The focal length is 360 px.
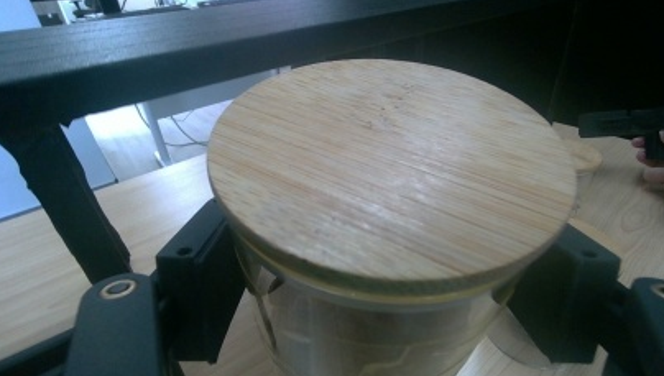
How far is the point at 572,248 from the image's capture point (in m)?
0.068

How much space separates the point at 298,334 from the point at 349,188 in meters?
0.029

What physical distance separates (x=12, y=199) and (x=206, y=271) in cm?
189.9

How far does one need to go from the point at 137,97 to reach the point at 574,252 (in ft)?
0.481

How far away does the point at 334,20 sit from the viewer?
182 millimetres

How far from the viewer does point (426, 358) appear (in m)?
0.066

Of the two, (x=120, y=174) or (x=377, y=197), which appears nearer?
(x=377, y=197)

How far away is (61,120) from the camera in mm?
124

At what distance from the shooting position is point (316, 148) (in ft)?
0.230

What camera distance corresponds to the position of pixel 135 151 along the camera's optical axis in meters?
2.148

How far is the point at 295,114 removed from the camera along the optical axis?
0.262 feet

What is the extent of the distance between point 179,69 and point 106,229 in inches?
2.82

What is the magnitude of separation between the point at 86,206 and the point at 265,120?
0.103 metres

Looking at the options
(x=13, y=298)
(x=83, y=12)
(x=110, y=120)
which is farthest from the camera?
(x=110, y=120)

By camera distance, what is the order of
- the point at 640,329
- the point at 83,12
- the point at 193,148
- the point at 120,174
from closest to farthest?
the point at 640,329 → the point at 83,12 → the point at 120,174 → the point at 193,148

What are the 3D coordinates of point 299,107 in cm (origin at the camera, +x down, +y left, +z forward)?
(-1.8, 0.7, 8.2)

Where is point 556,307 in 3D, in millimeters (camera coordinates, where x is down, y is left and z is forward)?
(24, -45, 71)

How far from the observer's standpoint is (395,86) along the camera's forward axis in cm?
8.9

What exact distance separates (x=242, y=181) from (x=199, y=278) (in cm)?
2.1

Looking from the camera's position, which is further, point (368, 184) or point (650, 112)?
point (650, 112)

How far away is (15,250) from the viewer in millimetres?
392

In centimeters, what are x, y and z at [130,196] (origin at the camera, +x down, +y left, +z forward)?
(1.1, 26.7, 47.5)

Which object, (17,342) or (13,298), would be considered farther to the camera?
(13,298)
